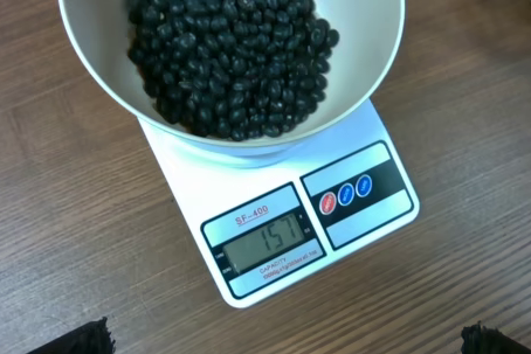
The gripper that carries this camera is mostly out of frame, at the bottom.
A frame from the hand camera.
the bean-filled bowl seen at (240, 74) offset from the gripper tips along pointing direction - 175 millimeters
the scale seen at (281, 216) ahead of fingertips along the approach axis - 158 millimeters
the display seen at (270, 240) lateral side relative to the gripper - left
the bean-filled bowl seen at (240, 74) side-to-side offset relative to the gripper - 35 millimeters to the left
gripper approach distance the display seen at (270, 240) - 149 millimeters
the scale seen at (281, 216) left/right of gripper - left
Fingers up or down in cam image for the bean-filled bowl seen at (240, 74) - up
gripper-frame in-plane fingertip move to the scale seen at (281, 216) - 10 millimeters to the left and 44 millimeters down
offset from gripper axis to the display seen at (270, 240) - 17 millimeters to the left and 57 millimeters down
